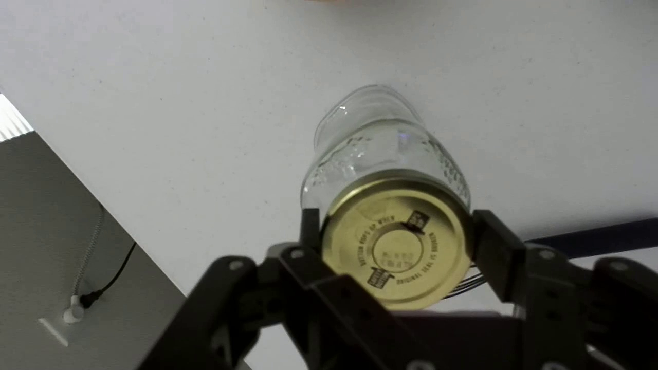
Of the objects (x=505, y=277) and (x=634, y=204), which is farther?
(x=634, y=204)

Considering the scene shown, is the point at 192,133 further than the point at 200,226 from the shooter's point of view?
No

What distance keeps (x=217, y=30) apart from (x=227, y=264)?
0.236m

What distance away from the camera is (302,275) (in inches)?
4.31

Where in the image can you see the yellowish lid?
(395, 249)

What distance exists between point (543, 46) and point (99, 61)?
0.347m

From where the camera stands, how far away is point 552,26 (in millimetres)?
277

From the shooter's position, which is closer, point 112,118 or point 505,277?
point 505,277

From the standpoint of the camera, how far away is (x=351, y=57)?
0.293 m

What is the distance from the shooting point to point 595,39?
0.915ft

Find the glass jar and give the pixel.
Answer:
(385, 149)

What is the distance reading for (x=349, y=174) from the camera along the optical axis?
0.599 ft

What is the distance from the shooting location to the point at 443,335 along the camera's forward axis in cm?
8.9

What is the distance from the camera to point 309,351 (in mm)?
106

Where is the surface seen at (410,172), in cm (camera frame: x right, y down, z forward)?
(3.4, -0.6, 15.7)

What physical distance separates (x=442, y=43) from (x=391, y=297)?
205 millimetres

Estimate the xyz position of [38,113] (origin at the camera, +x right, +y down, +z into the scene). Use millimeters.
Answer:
(-252, -64, 328)

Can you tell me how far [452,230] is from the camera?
0.158 meters

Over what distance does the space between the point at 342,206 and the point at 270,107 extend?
0.180m
